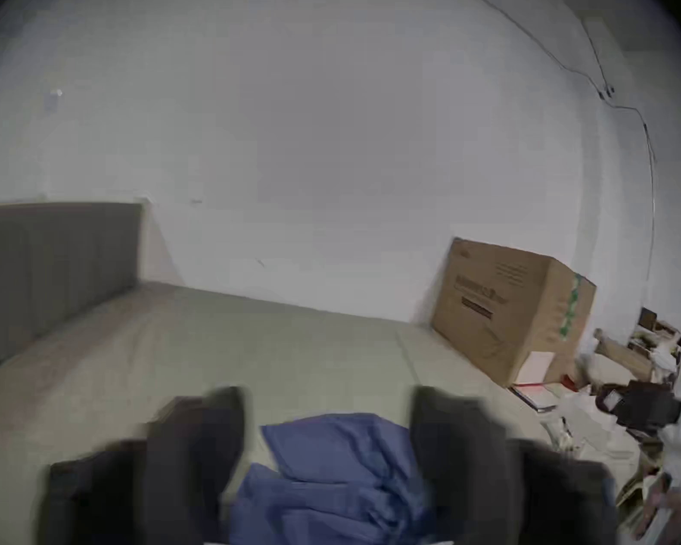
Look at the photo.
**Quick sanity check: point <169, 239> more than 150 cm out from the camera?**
nope

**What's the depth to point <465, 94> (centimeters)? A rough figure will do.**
Its depth is about 104 cm.

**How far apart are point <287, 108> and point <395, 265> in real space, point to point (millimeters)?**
Close to 885 mm.

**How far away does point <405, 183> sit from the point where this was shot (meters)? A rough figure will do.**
I'd estimate 1.09 m.

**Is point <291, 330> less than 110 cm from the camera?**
yep

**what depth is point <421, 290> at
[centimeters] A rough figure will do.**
Approximately 121 cm.

